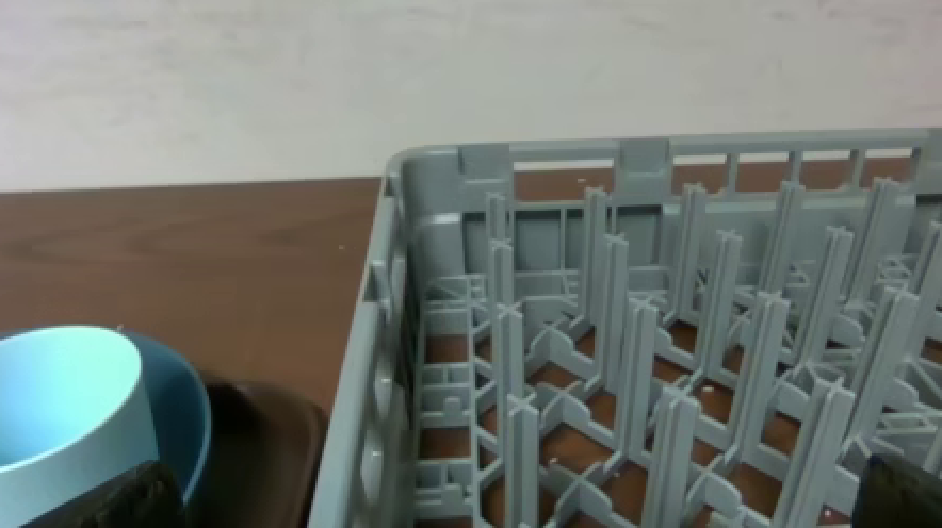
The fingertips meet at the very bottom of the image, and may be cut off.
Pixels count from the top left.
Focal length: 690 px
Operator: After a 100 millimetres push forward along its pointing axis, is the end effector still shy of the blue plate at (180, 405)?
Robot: Yes.
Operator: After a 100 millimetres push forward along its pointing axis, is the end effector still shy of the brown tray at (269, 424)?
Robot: Yes.
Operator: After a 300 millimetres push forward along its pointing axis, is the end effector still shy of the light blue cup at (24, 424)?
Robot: No.
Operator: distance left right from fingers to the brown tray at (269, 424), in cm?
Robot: 11.8 centimetres to the left.
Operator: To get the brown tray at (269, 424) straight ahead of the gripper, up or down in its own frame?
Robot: Down.
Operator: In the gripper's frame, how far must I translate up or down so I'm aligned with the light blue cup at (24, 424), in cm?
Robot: 9.8 centimetres down.
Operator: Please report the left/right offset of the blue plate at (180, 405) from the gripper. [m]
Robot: 0.142 metres to the left.
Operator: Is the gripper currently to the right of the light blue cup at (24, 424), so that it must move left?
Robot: Yes.
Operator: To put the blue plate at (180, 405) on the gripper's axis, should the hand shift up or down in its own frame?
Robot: Down.
